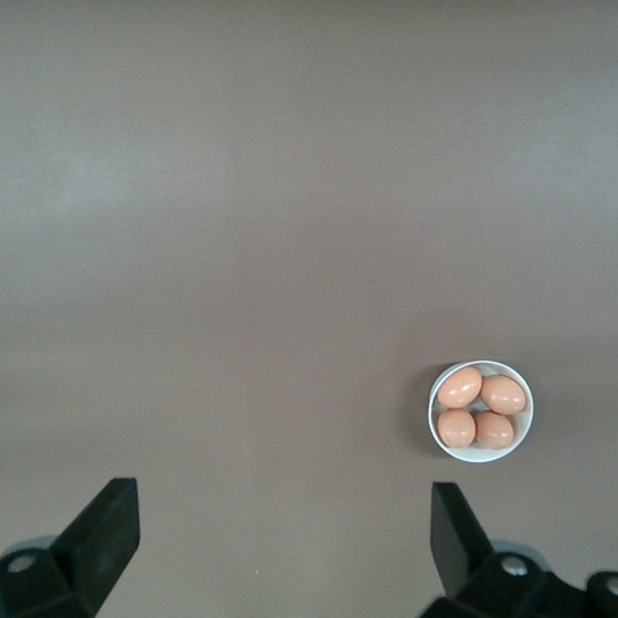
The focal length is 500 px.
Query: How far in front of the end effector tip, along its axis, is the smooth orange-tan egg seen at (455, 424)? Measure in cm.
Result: 39.0
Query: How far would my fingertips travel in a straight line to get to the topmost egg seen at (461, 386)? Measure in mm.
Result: 433
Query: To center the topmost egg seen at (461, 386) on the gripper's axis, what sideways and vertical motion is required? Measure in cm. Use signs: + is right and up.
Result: (17.1, -7.2)
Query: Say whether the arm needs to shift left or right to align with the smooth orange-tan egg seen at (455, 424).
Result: right
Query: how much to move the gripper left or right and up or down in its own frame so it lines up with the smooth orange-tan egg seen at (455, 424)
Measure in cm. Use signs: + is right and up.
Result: (16.5, -11.5)
